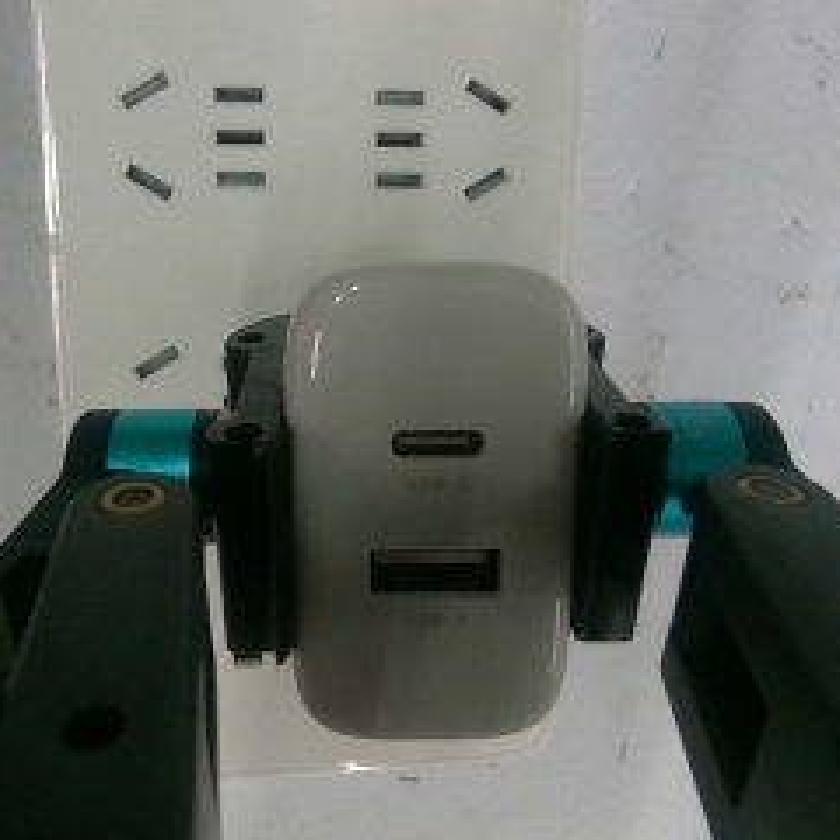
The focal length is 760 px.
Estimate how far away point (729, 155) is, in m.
0.157
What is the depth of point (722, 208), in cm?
15.9
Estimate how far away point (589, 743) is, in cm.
17.9
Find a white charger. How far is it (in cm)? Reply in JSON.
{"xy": [435, 351], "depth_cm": 8.6}
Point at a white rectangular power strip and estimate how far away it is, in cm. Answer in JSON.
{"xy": [299, 141], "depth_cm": 12.0}
